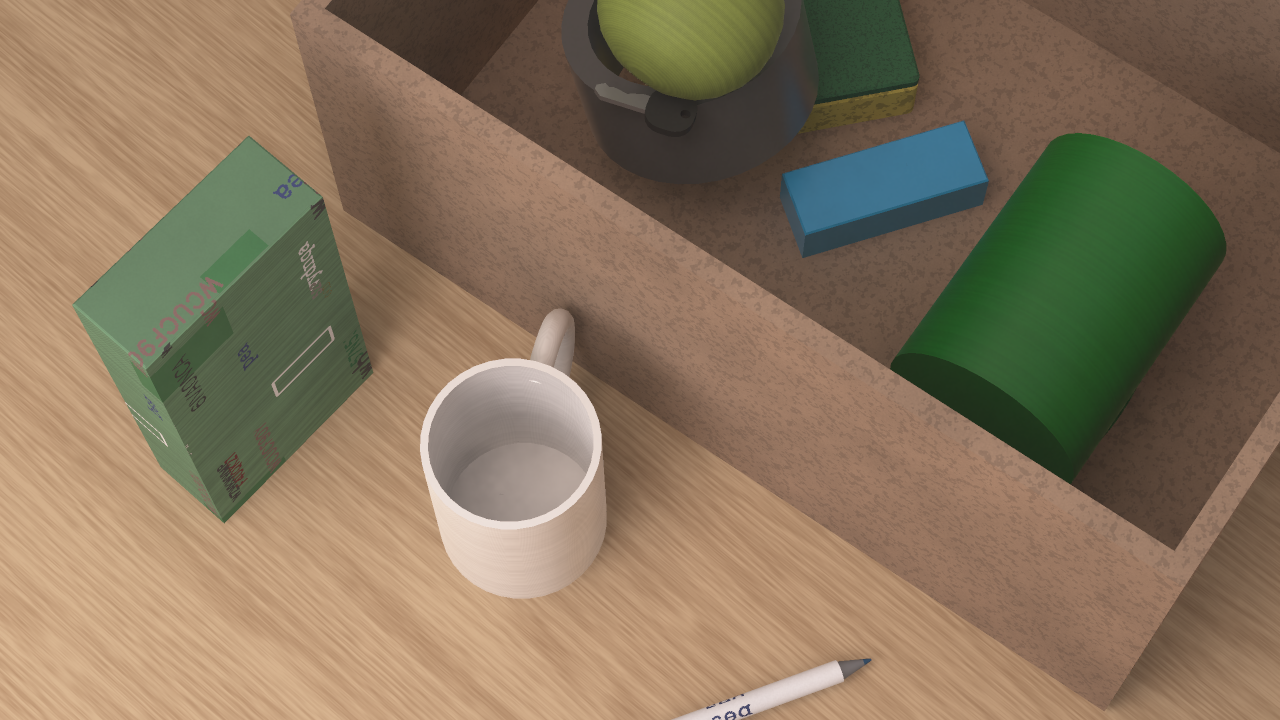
Judging by eye, the mug near (1067, 300) is 96.8 cm from the camera.
Of point (320, 50) and point (555, 2), the one with the larger depth is point (555, 2).
Going straight from point (555, 2) to the mug near (1067, 300) covers 29.6 cm.
Judging by eye, point (685, 493) is 106.1 cm from the camera.
The box near (231, 328) has a depth from the camera of 93.4 cm.
The depth of point (1178, 555) is 87.2 cm.
From the viewpoint of this photo, point (295, 416) is 104.2 cm away.
In camera coordinates, point (641, 658) has a depth of 103.5 cm.
